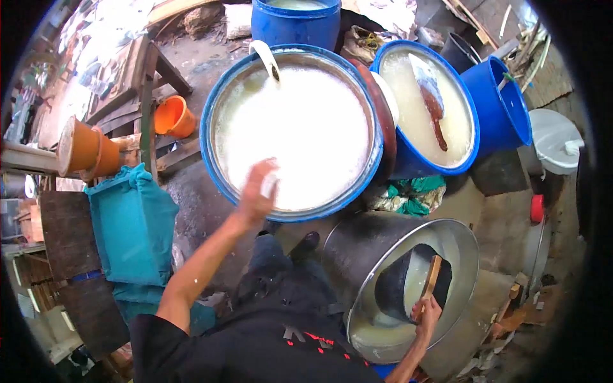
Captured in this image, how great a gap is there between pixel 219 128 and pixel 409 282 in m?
0.864

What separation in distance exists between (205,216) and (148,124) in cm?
82.0

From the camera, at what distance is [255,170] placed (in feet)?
1.324

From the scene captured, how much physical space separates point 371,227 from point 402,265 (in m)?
0.386

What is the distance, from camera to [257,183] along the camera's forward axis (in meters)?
0.390

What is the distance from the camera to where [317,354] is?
0.188 metres

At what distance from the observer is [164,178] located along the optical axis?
1.387 metres

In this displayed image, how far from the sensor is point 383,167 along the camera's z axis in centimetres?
70.4

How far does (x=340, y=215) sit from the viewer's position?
1.450 meters

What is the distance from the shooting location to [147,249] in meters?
0.661

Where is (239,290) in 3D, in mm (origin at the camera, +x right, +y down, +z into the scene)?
(-129, 235, 407)

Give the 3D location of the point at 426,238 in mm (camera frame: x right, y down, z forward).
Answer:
(619, 223, 737)

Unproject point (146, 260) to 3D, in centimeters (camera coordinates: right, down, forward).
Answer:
(-66.9, 31.3, 65.1)

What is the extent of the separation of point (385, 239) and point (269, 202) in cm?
57.6

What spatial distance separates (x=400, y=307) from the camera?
0.461 m

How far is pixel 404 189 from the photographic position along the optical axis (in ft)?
4.008

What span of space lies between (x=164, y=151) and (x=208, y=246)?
5.516 feet

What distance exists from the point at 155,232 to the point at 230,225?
573 mm
